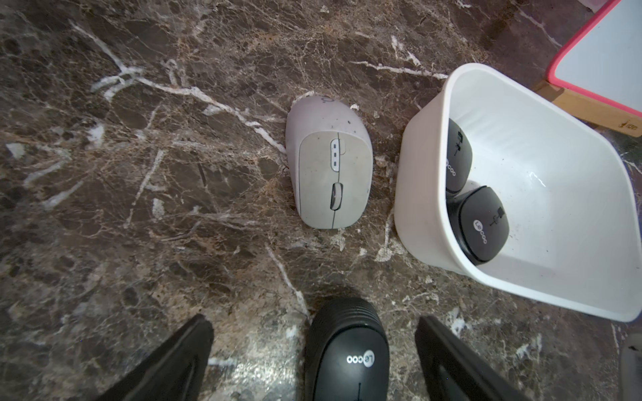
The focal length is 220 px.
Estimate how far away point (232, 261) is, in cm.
16.1
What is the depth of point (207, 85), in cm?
17.7
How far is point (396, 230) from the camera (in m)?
0.208
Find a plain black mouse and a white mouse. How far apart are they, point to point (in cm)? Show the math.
Plain black mouse: pixel (478, 216), depth ~ 20.1 cm
White mouse: pixel (328, 146), depth ~ 15.9 cm
Difference across the image ~ 14.6 cm
Depth difference = 20.1 - 15.9 = 4.2 cm
Straight-line distance = sqrt(difference across the image**2 + depth difference**2) = sqrt(14.6**2 + 4.2**2) = 15.2 cm
